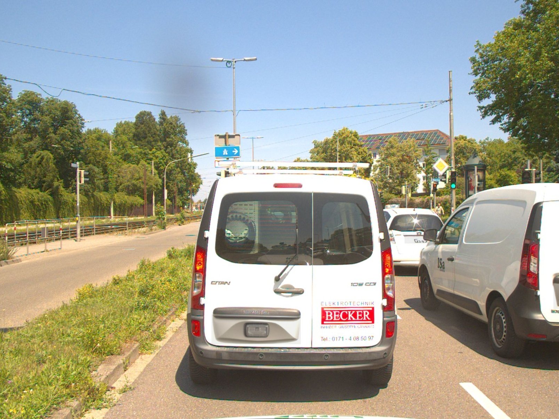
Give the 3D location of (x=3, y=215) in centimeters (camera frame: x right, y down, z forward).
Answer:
(-2211, 44, 4563)

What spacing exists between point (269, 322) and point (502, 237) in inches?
123

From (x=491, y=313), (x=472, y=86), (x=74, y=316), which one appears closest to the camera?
(x=491, y=313)

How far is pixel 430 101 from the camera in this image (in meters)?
39.4

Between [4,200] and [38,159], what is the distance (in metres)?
12.0

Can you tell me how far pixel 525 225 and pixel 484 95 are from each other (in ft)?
124

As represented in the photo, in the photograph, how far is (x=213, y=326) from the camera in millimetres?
4393

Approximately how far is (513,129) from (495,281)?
44.2 meters

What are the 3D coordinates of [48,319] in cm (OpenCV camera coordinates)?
(-279, 127, 688)

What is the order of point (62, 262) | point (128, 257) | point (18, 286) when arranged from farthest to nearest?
point (128, 257) → point (62, 262) → point (18, 286)

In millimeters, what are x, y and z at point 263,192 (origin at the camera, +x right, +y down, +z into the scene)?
(-127, -131, 4476)

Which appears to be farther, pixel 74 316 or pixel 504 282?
pixel 74 316

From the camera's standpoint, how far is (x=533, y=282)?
5.46 metres

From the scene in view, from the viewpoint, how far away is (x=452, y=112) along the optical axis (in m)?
40.5

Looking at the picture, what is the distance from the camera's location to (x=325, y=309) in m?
4.40

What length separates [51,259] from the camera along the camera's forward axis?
17828 mm

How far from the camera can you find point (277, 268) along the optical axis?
4.39 m

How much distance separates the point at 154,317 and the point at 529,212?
4348 millimetres

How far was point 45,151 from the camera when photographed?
67044mm

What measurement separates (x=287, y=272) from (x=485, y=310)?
3130 millimetres

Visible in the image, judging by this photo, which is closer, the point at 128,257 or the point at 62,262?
the point at 62,262

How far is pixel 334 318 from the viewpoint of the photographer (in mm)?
4376

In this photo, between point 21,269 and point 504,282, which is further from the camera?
point 21,269
